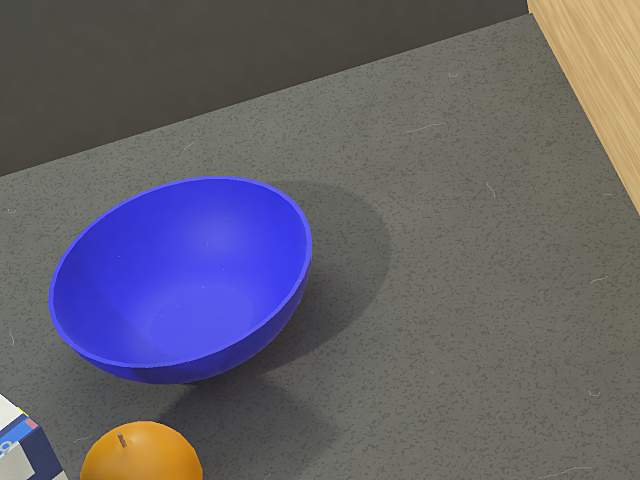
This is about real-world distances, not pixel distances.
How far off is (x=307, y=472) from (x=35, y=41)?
1.617 ft

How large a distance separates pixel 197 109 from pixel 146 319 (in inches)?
13.12

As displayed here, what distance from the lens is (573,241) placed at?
3.566 ft

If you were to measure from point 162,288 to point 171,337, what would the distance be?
4.5 cm

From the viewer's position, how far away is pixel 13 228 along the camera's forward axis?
1225 mm

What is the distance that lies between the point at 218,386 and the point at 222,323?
5.0cm

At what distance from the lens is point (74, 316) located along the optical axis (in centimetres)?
109.1

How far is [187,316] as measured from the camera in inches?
43.76

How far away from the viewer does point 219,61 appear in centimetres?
138.8

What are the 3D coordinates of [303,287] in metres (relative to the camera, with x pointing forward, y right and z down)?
(1.046, -0.010, 0.028)

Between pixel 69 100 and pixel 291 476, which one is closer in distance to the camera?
pixel 291 476

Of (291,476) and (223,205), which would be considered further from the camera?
(223,205)

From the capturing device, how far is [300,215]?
1081 mm

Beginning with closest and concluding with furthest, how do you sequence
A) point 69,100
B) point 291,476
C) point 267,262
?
point 291,476
point 267,262
point 69,100

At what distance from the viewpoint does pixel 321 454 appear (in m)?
1.006

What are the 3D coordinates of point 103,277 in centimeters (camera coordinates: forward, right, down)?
(112.3, -13.8, 2.4)

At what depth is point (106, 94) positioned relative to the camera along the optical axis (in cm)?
138.7

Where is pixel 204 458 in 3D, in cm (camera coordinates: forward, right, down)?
(102.5, -6.7, 12.7)

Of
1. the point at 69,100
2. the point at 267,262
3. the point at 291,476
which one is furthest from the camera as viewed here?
the point at 69,100

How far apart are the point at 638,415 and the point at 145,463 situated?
0.271 metres

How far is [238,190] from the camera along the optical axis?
1.124 meters

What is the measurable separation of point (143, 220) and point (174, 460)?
0.742ft

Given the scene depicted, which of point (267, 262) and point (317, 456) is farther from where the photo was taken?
point (267, 262)
